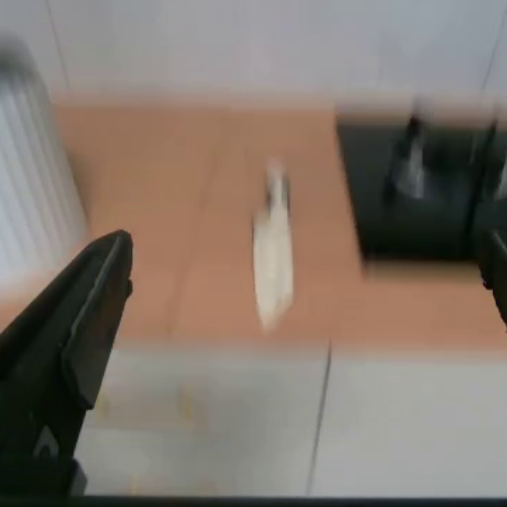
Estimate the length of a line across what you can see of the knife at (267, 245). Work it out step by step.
Actual size ≈ 4.4 cm
Edge pixels: (252, 246), (292, 244)
Size in the image = √((292 - 252)² + (246 - 244)²) = 40 px
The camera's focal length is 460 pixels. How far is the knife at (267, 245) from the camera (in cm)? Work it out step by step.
Distance = focal length · actual size / size in the image = 460 · 4.4 / 40 = 50.6 cm
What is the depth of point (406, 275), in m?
0.503
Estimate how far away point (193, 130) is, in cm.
75.2
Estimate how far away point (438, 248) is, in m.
0.539
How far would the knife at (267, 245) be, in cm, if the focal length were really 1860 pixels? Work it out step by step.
Distance = focal length · actual size / size in the image = 1860 · 4.4 / 40 = 204.6 cm
